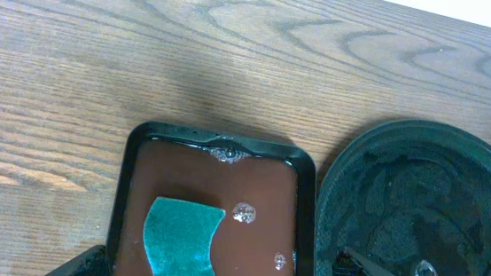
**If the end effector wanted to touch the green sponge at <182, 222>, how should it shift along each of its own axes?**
Left: 3.7cm; down: 9.3cm; forward: 13.9cm

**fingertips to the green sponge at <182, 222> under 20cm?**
Yes

